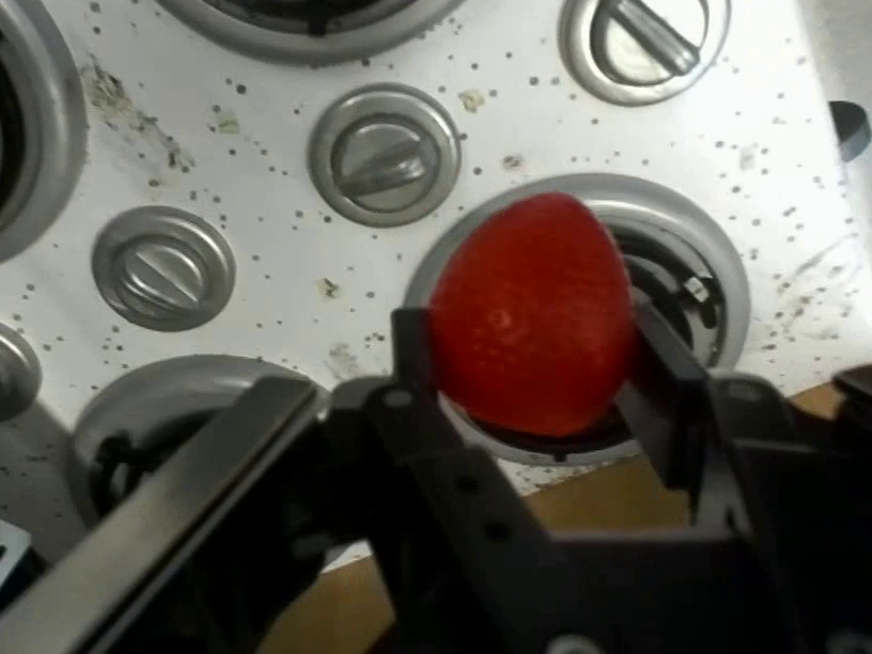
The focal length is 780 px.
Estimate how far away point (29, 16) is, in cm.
25.4
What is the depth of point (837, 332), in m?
0.308
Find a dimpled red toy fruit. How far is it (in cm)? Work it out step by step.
Pixel: (532, 313)
Endpoints: (521, 201), (543, 435)
Span in the image = sqrt((543 - 521)^2 + (435 - 201)^2) = 235 px
Real span ≈ 4.8 cm
Distance from the camera = focal length * real span / span in the image = 780 * 4.8 / 235 = 15.9 cm
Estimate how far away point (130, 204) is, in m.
0.294
